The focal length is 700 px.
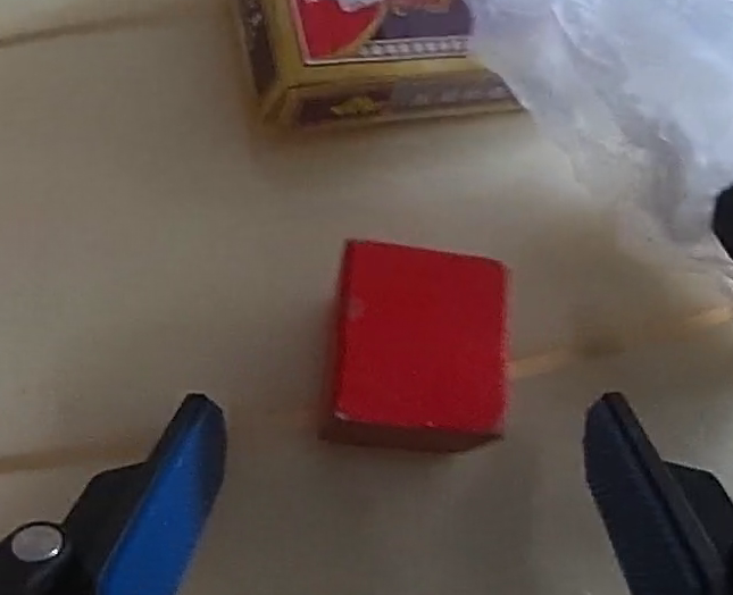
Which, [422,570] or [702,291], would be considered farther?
[702,291]

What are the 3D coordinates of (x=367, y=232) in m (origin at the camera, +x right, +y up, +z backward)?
(0.000, 0.014, -0.147)

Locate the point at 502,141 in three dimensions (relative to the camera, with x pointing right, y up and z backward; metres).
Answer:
(0.032, 0.037, -0.160)

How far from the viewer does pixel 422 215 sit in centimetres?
15.1

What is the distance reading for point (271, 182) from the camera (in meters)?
0.15

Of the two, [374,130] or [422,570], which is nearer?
[422,570]

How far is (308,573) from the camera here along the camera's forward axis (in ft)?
0.41

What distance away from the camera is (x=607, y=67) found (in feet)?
0.37

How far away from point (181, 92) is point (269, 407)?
0.07 m

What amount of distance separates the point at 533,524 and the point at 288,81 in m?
0.10

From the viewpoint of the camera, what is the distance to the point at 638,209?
0.428 feet

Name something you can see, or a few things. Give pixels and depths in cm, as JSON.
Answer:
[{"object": "red cube", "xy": [417, 359], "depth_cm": 10.9}]

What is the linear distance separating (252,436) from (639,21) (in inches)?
4.07

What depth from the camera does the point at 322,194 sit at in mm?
148

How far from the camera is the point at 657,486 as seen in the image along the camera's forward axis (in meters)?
0.09

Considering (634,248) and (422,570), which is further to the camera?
(634,248)

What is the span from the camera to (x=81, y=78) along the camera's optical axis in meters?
0.15

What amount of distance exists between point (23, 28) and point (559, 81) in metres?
0.13
